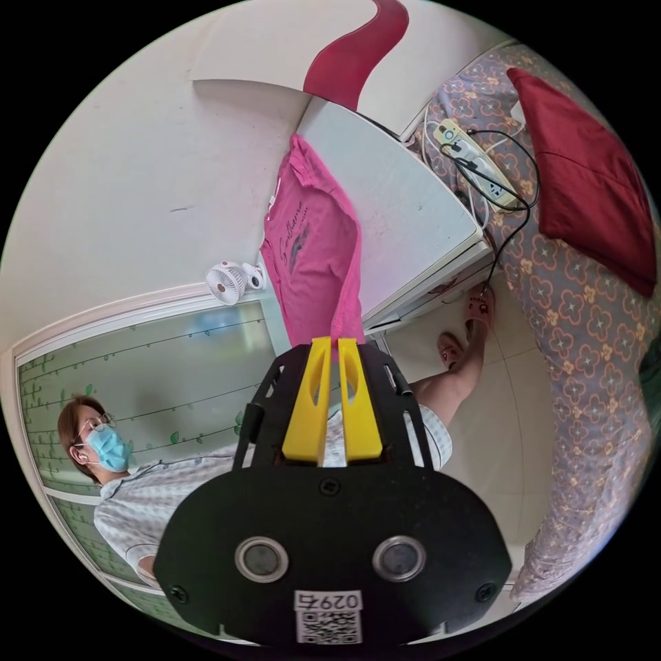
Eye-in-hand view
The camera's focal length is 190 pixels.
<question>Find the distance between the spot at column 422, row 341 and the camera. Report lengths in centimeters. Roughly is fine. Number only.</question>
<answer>109</answer>
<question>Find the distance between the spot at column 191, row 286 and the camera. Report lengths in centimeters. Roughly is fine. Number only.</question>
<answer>88</answer>
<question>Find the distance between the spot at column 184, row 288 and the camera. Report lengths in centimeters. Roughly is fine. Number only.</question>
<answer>85</answer>
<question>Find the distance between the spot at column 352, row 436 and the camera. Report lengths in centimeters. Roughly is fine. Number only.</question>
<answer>6</answer>
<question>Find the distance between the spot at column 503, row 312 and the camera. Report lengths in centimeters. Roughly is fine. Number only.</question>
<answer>66</answer>
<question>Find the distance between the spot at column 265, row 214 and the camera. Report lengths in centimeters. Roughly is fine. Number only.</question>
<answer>68</answer>
